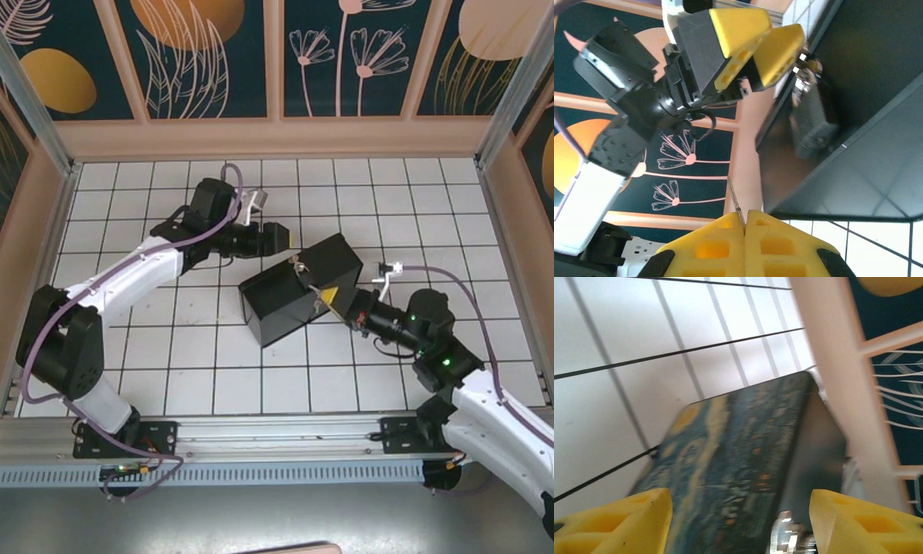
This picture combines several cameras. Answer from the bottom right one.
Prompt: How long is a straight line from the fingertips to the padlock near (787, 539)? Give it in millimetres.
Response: 45

